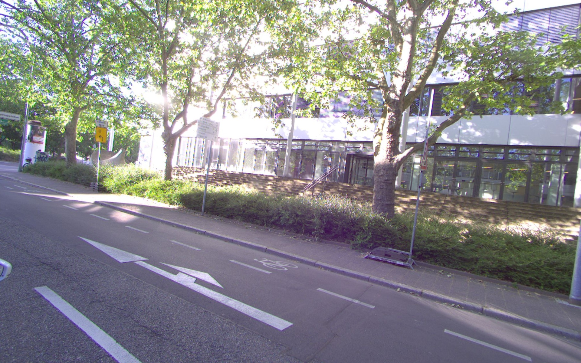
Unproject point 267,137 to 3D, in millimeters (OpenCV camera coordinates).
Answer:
(-2147, -4458, 26291)

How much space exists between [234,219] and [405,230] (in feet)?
19.1

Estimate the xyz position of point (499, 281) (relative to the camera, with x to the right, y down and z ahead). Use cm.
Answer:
(456, 195, 656)

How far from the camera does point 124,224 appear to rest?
332 inches

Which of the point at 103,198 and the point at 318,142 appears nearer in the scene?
the point at 103,198

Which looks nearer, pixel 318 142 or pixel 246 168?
pixel 318 142

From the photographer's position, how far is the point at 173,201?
41.6 feet

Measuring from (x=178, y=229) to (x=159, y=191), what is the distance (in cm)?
494

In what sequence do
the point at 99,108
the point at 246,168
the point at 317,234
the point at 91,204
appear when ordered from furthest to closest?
the point at 246,168 → the point at 99,108 → the point at 91,204 → the point at 317,234

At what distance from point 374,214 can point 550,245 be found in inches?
166

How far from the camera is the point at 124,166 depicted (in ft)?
60.8

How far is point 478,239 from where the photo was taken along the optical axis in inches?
301

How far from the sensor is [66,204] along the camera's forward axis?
422 inches

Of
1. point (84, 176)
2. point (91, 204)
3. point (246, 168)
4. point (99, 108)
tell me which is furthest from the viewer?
point (246, 168)

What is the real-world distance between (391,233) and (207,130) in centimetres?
729

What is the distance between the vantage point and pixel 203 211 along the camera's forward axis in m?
11.3

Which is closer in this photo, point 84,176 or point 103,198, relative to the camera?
point 103,198

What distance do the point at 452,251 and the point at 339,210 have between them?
3.04m

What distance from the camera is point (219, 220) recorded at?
35.6ft

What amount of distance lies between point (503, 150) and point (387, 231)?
14672 mm

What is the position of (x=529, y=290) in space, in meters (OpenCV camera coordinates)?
(4.98, 2.04, 6.26)

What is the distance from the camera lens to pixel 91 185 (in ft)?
54.7

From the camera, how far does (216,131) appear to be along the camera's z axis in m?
11.4
